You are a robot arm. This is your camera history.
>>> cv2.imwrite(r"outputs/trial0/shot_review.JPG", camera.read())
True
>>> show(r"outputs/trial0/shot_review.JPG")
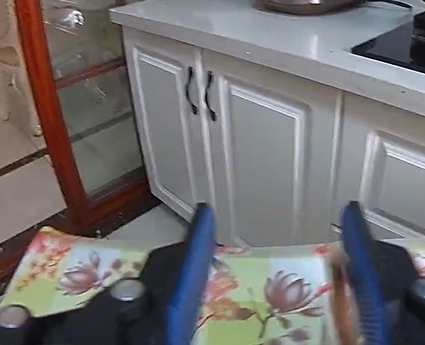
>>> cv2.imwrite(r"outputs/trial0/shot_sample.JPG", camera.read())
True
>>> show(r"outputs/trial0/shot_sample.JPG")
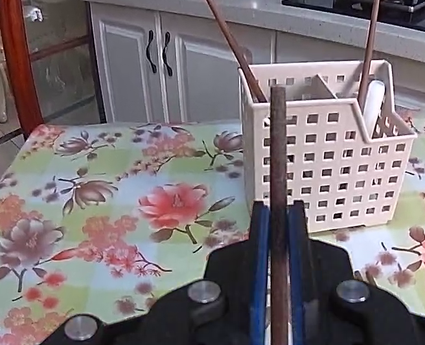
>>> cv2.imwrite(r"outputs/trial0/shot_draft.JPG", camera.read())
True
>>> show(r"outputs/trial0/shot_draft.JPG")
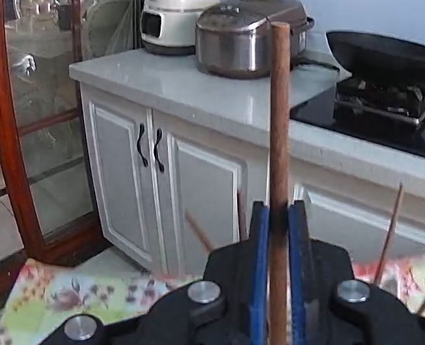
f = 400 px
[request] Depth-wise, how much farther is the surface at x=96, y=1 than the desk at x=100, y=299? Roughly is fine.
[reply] approx. 89 centimeters
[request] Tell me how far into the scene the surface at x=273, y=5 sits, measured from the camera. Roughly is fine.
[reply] approx. 106 centimeters
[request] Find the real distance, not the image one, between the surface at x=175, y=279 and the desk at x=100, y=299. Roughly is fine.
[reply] approx. 11 centimeters
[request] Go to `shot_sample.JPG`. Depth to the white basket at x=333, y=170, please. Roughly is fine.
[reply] approx. 33 centimeters
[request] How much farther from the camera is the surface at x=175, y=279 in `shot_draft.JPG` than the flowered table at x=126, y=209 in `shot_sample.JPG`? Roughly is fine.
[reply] 12 centimeters
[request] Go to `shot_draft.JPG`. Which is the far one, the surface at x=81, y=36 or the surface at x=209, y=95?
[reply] the surface at x=81, y=36
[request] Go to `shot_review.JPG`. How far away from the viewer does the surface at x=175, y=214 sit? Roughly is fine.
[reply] approx. 156 centimeters
